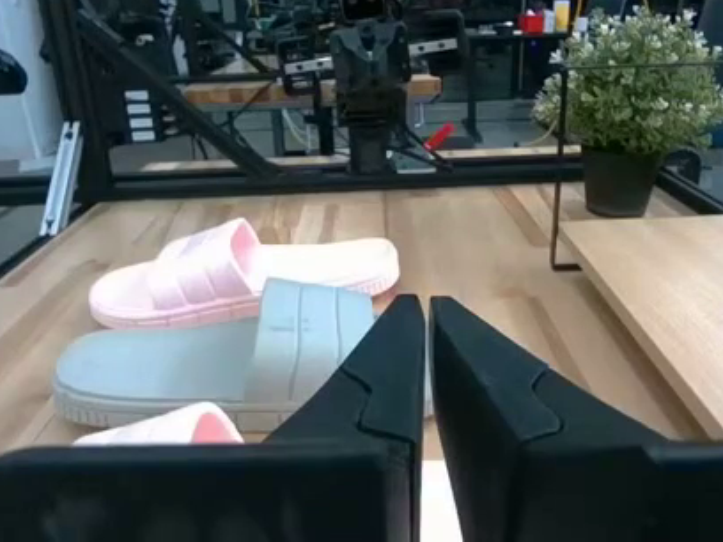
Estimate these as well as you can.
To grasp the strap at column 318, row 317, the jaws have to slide left.
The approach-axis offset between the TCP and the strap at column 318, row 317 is 21.9 cm.
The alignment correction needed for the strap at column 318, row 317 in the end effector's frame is 5.2 cm left and 12.7 cm down.
